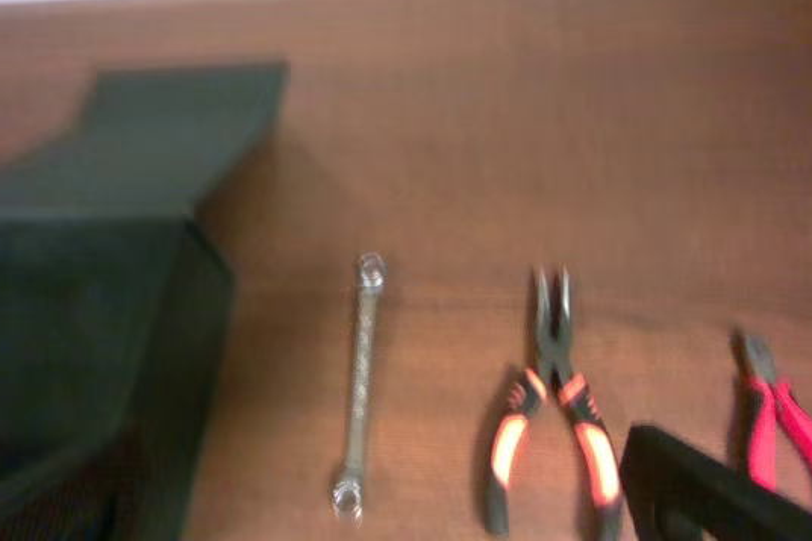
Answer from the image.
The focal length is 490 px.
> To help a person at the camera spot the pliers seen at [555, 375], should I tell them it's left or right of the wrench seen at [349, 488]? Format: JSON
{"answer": "right"}
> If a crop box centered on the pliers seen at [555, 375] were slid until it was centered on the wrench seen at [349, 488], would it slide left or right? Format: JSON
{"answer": "left"}
